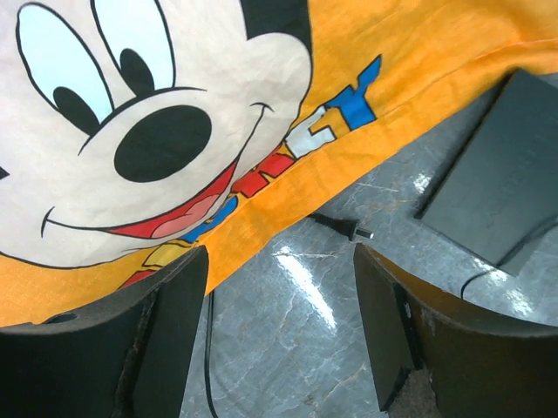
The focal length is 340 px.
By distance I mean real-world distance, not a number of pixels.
From point (388,299), how far is point (142,34)? Answer in a sentence.
=> That's roughly 0.199 m.
Point (388,299) and point (323,289): how much farther off is the second one? Tell me briefly.
=> Something like 0.249 m.
Based on this photo, what's the distance between point (323,289) and point (12,221)? Answer in a sentence.
=> The distance is about 0.266 m.
distance from camera to point (305,179)? Tell me briefly.
=> About 0.336 m from the camera.
Please give distance of point (305,179) from point (264,23). Tell me briefly.
=> About 0.159 m.
